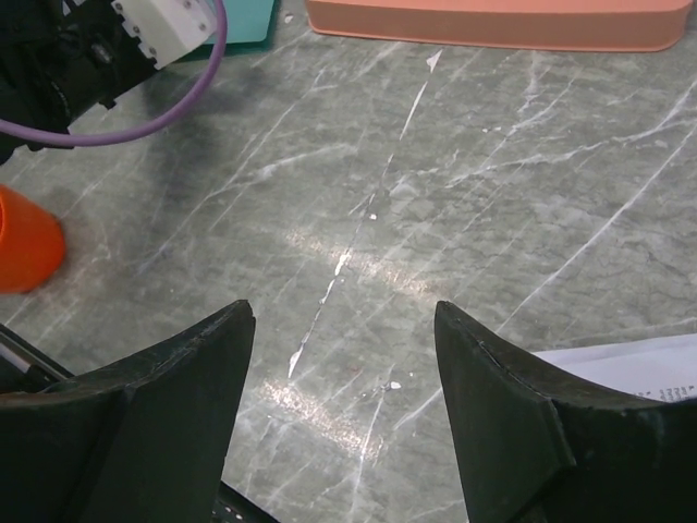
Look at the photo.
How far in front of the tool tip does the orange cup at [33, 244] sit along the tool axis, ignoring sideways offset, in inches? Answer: 7.9 in.
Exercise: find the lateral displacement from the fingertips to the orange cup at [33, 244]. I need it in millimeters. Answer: Left by 321 mm.
